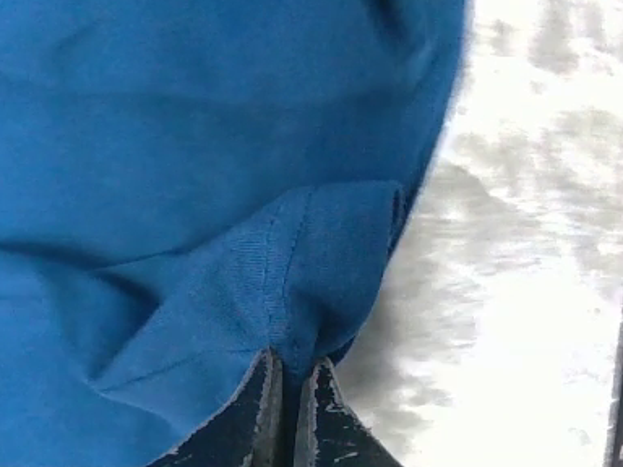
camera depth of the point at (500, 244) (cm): 18.5
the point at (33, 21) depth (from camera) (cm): 19.4
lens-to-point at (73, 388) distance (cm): 19.6
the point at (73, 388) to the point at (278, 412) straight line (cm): 11.6
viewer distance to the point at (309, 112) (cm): 18.8
